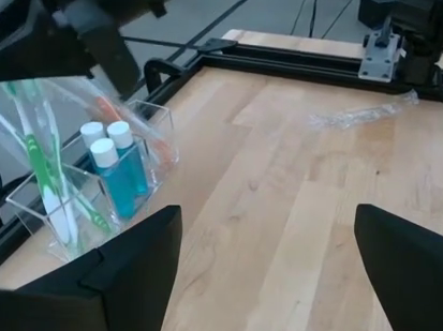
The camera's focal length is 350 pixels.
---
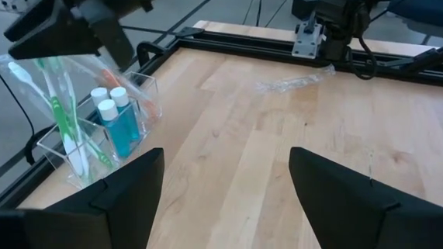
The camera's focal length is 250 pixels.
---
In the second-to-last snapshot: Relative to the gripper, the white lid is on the left.
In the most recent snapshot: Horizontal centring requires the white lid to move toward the right.
